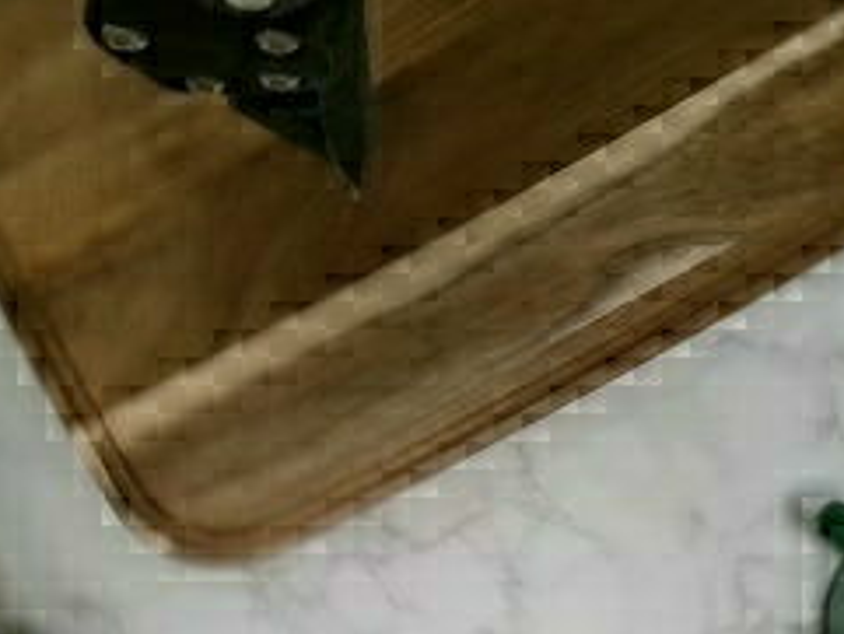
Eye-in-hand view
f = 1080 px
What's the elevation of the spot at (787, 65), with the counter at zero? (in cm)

1.7cm

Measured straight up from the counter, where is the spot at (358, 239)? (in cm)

1.6cm

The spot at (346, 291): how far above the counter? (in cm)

1.5cm

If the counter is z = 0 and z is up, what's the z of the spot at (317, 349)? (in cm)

1.5cm

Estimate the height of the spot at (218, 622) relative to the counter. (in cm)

0.0cm

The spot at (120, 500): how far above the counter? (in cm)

1.5cm

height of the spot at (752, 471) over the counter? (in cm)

0.0cm

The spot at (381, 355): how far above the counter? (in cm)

1.5cm

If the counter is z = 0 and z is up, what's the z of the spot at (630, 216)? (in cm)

1.7cm

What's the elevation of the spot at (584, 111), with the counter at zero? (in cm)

1.8cm

